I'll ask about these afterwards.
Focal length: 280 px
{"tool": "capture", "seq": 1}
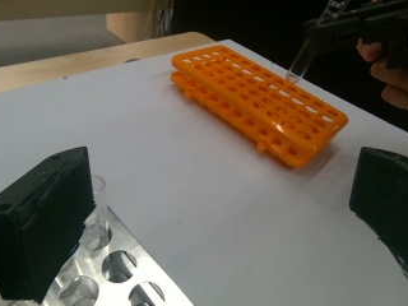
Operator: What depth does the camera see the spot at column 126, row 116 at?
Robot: 363 mm
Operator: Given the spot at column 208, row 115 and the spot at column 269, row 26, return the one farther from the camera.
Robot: the spot at column 269, row 26
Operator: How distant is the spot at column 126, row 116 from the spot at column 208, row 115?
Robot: 116 mm
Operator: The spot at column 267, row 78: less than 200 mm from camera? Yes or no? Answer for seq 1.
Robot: no
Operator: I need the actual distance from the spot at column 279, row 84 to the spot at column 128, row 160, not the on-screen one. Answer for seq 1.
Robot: 251 mm
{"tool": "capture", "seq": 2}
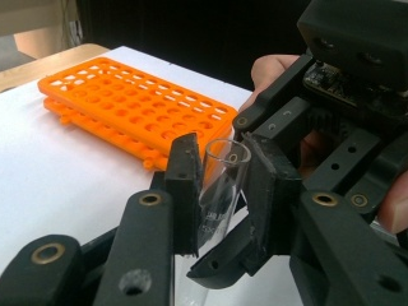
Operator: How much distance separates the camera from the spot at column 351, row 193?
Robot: 106 mm
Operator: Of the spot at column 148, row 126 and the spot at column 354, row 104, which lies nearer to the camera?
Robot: the spot at column 354, row 104
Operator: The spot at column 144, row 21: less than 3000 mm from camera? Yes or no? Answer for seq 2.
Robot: yes
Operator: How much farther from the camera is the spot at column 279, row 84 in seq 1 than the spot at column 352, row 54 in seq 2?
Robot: 315 mm
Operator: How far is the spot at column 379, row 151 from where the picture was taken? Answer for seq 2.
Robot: 114 mm
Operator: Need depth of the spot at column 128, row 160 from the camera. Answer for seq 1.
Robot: 307 mm
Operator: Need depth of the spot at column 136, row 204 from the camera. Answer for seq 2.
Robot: 69 mm
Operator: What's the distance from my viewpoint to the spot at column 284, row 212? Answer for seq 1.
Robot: 301 mm
